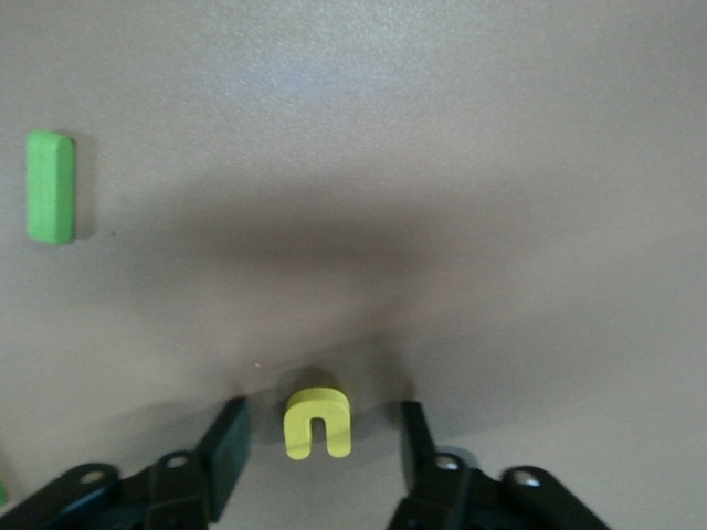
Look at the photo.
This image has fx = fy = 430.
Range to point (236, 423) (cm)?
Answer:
The depth is 14.2 centimeters.
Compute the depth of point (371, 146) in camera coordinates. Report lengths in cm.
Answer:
Maybe 12.8 centimeters.
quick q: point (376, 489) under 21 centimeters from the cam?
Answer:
yep
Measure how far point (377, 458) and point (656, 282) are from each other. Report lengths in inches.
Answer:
My estimate is 4.6 inches.
